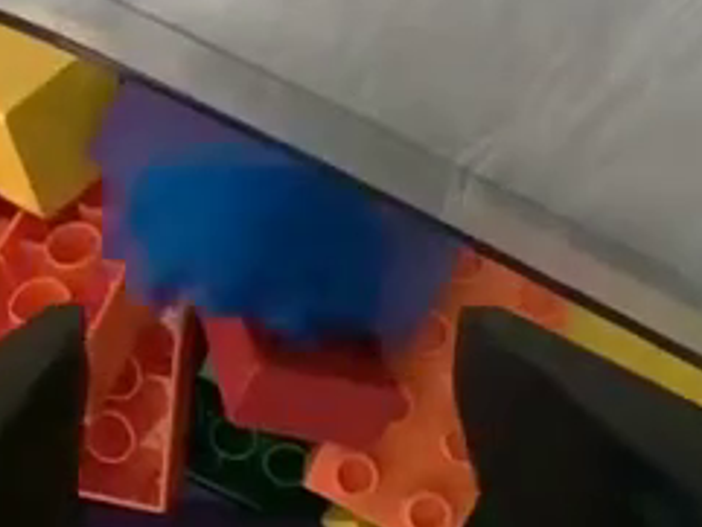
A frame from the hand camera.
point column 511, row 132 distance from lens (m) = 0.252
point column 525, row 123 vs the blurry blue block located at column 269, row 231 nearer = blurry blue block located at column 269, row 231
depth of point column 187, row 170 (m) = 0.181
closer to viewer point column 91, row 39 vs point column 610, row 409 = point column 610, row 409
